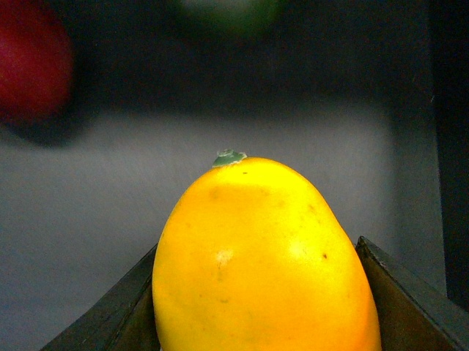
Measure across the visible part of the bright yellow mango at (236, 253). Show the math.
True size ≈ 5.4 cm
Endpoints: (156, 253), (356, 253)
Size in pixels = 356 − 156 = 200 px
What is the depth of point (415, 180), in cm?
22.2
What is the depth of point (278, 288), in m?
0.065
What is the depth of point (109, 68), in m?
0.197
